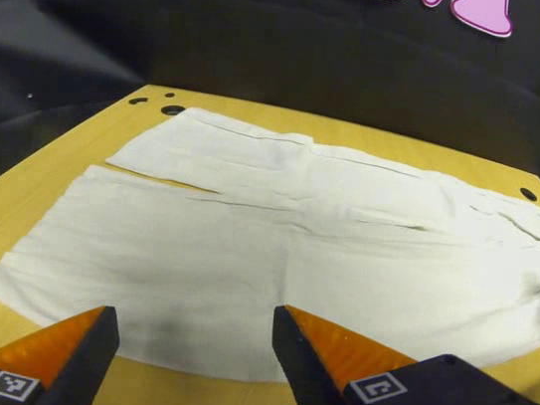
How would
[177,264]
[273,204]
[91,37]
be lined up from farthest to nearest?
[91,37] > [273,204] > [177,264]

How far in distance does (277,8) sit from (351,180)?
41.0cm

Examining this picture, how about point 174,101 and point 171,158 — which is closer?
point 171,158

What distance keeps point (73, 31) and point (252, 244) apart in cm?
76.7

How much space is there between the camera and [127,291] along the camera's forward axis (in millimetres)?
291

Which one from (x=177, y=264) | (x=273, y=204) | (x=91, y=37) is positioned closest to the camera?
(x=177, y=264)

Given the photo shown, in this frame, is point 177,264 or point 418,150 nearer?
point 177,264

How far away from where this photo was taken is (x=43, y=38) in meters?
0.57

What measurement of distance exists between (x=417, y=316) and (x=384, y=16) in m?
0.58

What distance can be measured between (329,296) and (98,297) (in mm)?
243

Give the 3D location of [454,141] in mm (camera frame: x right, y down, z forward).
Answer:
(484, -155, 708)

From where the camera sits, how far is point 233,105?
2.379 ft

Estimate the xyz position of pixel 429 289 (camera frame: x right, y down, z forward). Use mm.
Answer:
(210, 129, 364)

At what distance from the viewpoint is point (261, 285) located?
1.103 ft

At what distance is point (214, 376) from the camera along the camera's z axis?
241mm

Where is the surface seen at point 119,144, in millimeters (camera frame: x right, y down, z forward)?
(-272, -118, 524)

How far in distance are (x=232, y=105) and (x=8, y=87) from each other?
0.64 meters

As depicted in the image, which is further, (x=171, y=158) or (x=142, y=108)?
(x=142, y=108)

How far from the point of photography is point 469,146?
2.315 feet

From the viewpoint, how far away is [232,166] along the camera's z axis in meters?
0.51

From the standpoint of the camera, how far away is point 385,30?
20.77 inches

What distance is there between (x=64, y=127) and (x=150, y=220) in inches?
25.08

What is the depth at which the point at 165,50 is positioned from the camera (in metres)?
0.66
